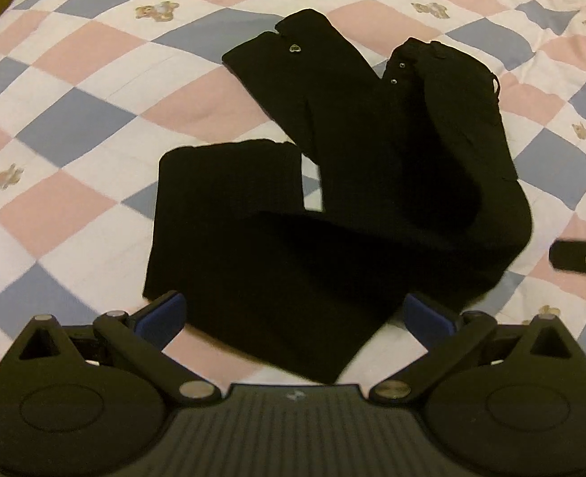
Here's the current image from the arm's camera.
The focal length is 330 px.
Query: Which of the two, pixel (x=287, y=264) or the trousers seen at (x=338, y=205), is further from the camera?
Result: the trousers seen at (x=338, y=205)
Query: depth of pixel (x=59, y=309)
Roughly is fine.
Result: approx. 0.31 meters
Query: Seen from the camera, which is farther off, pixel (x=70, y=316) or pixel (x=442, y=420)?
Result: pixel (x=70, y=316)
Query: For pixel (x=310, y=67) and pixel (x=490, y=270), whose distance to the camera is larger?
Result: pixel (x=310, y=67)
